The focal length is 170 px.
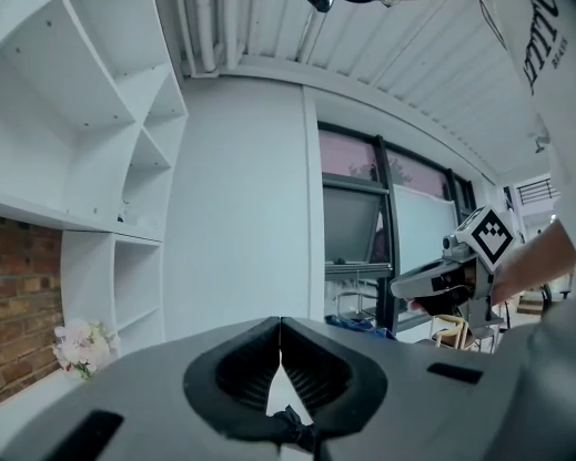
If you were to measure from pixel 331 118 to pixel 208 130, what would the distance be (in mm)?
1255

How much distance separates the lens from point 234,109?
107.5 centimetres

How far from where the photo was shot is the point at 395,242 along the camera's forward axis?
1.55 metres

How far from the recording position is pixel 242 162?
102.2 cm

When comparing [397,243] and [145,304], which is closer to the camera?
[145,304]

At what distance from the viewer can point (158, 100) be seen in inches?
20.22

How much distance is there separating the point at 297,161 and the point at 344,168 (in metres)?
0.73

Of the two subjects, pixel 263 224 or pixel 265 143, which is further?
pixel 265 143

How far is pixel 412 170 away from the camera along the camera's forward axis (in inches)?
77.29

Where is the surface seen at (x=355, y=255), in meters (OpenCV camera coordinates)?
(0.681, 0.247, 1.619)

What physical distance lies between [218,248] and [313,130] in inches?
44.24

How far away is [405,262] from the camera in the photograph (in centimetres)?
169.3

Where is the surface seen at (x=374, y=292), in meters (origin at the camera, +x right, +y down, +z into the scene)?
(0.980, 0.684, 1.718)

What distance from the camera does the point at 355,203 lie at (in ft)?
5.38

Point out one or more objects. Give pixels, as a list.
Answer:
- window (354, 165)

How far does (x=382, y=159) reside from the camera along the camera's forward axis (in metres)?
1.72

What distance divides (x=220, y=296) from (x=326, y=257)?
3.282ft

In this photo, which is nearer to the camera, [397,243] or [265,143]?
[265,143]
